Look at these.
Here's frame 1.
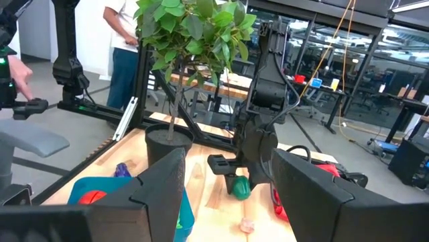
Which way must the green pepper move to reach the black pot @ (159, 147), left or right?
left

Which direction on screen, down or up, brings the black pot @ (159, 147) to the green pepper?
down

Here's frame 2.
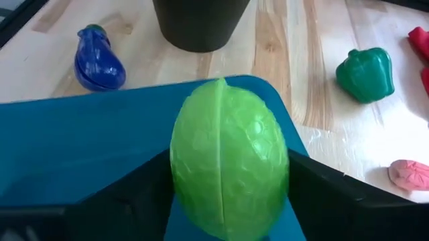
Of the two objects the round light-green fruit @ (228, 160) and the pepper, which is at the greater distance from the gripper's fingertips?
the pepper

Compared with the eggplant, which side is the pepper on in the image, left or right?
right

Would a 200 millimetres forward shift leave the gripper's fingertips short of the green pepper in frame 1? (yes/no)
yes

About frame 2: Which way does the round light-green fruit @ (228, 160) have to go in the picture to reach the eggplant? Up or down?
up

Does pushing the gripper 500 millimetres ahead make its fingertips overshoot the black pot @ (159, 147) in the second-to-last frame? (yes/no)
yes

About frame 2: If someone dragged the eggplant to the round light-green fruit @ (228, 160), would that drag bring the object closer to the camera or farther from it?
closer

